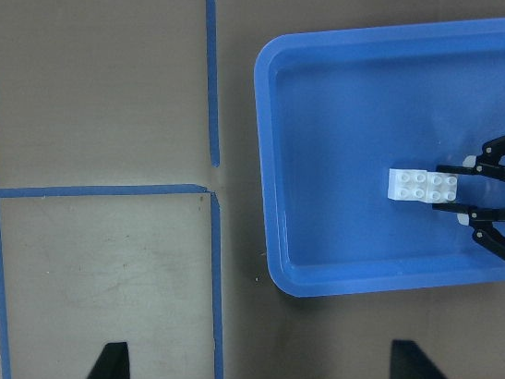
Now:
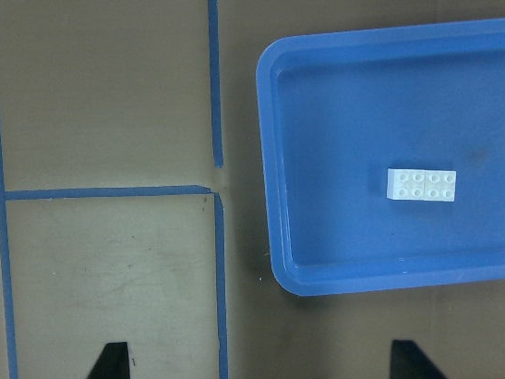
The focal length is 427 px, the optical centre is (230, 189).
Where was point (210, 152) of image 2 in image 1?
[207, 150]
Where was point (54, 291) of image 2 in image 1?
[47, 290]
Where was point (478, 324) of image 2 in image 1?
[476, 326]
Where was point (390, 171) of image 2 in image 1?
[391, 171]
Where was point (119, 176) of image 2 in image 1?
[114, 174]
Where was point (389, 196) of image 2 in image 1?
[389, 196]
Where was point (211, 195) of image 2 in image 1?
[208, 194]
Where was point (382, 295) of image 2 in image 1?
[380, 296]
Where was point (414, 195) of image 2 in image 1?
[416, 196]
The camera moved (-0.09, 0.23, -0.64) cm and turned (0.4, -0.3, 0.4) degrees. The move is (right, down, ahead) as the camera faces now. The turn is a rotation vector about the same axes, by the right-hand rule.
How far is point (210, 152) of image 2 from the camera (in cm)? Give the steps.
Same point in image 1: (207, 150)
Lens distortion: small
Corrected for the turn = (207, 150) rotated by (-0.4, 0.3, -0.4) degrees = (209, 153)
Shift in x = 209 - 210 = -1 px, too small to triangulate
Depth by eye ≈ 47.0 cm
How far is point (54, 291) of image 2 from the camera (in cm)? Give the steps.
Same point in image 1: (47, 290)
Lens distortion: small
Corrected for the turn = (47, 290) rotated by (-0.4, 0.3, -0.4) degrees = (50, 294)
Shift in x = 50 - 54 = -4 px, too small to triangulate
Depth by eye ≈ 48.7 cm
